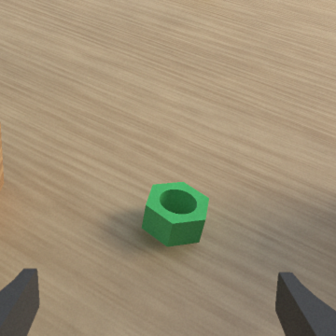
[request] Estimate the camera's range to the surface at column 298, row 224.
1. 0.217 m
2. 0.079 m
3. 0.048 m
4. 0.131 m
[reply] 1
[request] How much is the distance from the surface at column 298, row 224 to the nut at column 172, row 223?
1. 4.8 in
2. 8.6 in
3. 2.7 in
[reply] 3
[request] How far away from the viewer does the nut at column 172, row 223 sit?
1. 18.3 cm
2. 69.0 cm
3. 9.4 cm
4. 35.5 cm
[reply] 1
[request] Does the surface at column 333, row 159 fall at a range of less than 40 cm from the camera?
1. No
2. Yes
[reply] 2
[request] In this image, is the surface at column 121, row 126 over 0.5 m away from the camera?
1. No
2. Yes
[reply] 1
